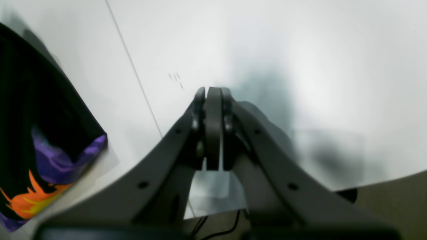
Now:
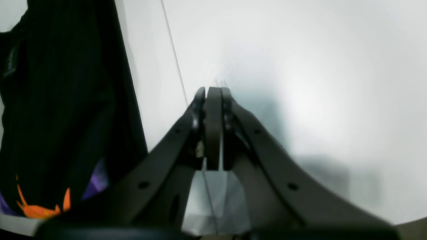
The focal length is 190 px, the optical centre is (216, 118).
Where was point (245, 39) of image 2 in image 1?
[187, 32]
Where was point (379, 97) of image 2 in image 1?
[317, 72]
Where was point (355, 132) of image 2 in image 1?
[299, 109]
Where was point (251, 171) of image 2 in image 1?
on the gripper
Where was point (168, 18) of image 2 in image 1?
[113, 20]
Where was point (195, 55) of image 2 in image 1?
[144, 54]
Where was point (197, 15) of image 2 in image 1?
[139, 14]
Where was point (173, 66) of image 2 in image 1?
[126, 67]
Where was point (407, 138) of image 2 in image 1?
[347, 108]
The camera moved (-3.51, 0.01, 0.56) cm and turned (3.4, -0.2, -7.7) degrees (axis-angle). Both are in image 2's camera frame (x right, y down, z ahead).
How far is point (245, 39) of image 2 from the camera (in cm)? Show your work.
In image 1: (187, 32)
Lens distortion: small
With the camera's turn undone = (187, 32) rotated by (-3.4, 0.2, 7.7) degrees = (199, 42)
Shift in x = 199 - 245 = -46 px
Pixels from centre = 199 - 216 = -17 px
Depth = (focal length * move right - pixels from centre * move ahead) / shift = (190 * (-3.51) - (-17) * 0.56) / (-46) = (-666.9 - (-9.52)) / (-46) = -657.38 / (-46) = 14.3 cm
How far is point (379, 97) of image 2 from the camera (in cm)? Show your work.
In image 1: (317, 72)
Lens distortion: small
With the camera's turn undone = (317, 72) rotated by (-3.4, 0.2, 7.7) degrees = (321, 97)
Shift in x = 321 - 379 = -58 px
Pixels from centre = 321 - 216 = 105 px
Depth = (focal length * move right - pixels from centre * move ahead) / shift = (190 * (-3.51) - 105 * 0.56) / (-58) = (-666.9 - 58.8) / (-58) = -725.7 / (-58) = 12.5 cm
